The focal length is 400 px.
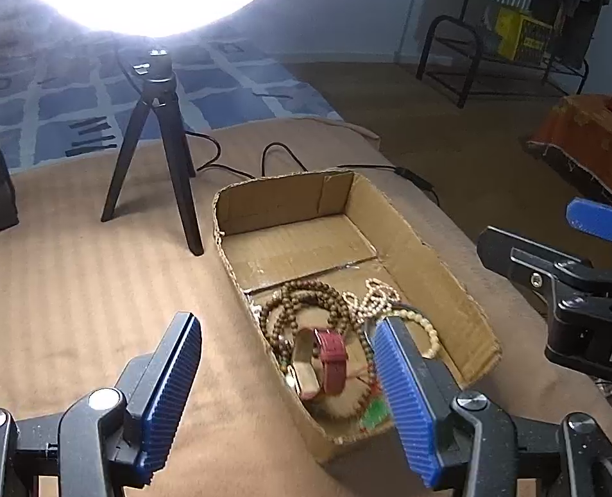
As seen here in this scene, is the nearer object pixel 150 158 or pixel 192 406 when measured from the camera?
pixel 192 406

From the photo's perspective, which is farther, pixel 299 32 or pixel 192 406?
pixel 299 32

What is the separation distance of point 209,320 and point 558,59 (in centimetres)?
255.0

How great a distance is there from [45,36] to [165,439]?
109.4 centimetres

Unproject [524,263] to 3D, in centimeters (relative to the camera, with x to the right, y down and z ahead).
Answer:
(8.0, 0.7, 13.0)

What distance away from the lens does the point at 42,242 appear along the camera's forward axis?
36.4cm

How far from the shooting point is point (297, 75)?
1.634 metres

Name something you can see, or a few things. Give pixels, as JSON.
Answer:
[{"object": "shallow open cardboard box", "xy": [412, 227]}]

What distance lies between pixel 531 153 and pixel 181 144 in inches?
63.21

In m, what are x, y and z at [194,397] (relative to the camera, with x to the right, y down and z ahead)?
(-0.086, 0.119, 0.287)

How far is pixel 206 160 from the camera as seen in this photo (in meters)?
0.511

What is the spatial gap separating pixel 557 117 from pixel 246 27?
4.524 feet

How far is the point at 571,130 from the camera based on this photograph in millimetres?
1276

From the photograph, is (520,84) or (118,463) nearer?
(118,463)

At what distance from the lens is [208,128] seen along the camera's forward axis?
0.589 metres

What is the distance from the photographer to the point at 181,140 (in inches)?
14.00

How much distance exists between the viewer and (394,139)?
4.396ft

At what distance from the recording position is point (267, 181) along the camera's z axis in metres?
0.394
